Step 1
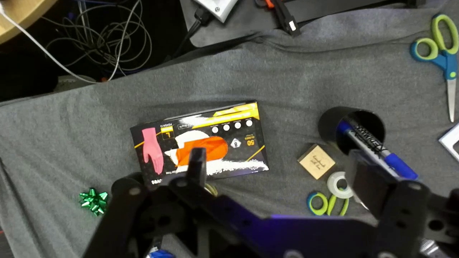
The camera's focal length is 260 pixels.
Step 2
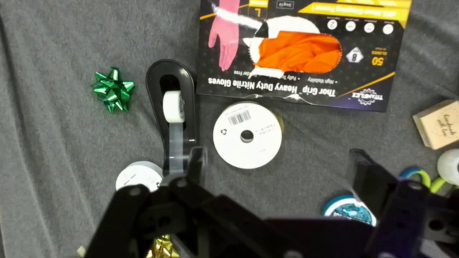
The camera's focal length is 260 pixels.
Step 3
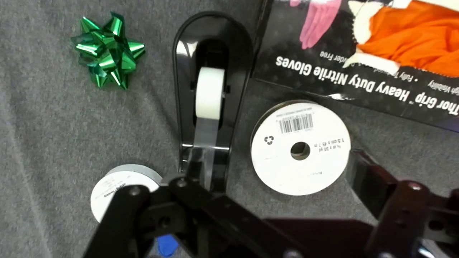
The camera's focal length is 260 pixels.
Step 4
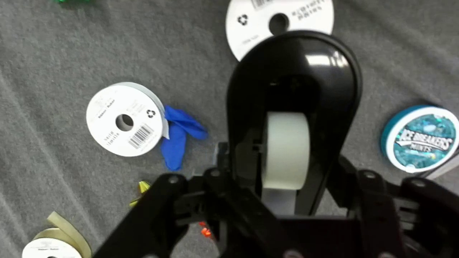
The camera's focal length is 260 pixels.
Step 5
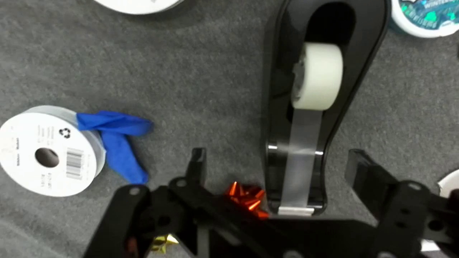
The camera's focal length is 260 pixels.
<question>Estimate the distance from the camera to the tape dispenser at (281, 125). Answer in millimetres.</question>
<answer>~200 mm</answer>
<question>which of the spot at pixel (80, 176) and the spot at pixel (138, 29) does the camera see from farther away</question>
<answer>the spot at pixel (80, 176)</answer>
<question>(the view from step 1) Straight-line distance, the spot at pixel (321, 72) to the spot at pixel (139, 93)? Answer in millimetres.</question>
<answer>~361 mm</answer>
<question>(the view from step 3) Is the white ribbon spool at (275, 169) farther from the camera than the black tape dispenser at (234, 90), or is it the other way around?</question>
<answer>the white ribbon spool</answer>
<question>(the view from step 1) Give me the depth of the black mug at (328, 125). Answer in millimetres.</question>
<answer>~467 mm</answer>
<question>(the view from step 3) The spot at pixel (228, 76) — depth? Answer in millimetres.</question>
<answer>~208 mm</answer>
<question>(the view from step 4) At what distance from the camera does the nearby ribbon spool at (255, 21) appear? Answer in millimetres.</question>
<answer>~249 mm</answer>
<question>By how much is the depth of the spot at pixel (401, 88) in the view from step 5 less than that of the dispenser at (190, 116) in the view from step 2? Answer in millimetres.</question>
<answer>134 mm</answer>
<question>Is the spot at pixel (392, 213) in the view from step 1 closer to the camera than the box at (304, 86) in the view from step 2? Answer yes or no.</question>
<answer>yes</answer>
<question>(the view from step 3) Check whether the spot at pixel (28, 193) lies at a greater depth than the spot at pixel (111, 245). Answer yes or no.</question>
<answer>yes</answer>
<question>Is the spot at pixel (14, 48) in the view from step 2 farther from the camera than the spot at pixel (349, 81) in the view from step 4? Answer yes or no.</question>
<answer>yes</answer>
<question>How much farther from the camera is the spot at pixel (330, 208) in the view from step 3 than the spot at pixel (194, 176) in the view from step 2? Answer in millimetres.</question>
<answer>182 mm</answer>
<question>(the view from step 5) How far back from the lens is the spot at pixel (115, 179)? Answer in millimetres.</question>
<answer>~256 mm</answer>
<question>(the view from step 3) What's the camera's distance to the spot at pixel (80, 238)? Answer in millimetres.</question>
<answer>~315 mm</answer>
